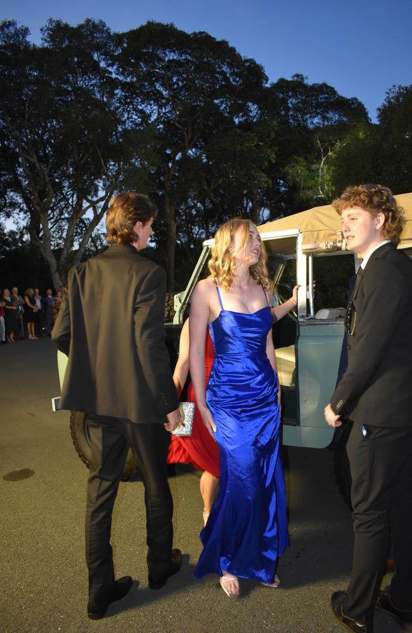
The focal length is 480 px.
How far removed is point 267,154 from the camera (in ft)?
92.4

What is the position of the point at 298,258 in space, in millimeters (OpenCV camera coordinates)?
(712, -448, 3725)

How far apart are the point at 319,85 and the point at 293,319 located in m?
32.2

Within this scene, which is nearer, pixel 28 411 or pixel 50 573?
pixel 50 573

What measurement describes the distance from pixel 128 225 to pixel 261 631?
2099mm

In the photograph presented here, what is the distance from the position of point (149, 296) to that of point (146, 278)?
0.30ft

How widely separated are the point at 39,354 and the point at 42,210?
1561 centimetres

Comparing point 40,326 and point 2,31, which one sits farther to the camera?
point 2,31

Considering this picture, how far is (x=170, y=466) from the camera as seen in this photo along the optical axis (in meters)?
4.32

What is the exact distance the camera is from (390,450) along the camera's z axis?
2068mm

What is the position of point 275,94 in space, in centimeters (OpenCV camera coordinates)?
(442, -1416, 3075)

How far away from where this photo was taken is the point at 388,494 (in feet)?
6.93

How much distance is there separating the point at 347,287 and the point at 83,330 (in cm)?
1059

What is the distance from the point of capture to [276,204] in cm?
3553

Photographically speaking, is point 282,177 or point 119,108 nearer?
point 119,108

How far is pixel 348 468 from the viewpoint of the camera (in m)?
3.22

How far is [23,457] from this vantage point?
4.83 meters

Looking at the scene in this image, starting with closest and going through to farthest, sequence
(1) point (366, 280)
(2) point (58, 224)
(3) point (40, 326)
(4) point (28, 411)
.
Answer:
(1) point (366, 280) → (4) point (28, 411) → (3) point (40, 326) → (2) point (58, 224)

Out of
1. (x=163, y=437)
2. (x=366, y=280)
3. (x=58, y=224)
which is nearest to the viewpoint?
(x=366, y=280)

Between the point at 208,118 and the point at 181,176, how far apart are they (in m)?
4.53

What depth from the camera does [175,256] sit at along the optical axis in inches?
1406

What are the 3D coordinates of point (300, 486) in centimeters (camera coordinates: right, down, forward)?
(80, 143, 405)

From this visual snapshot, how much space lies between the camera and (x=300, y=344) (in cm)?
351
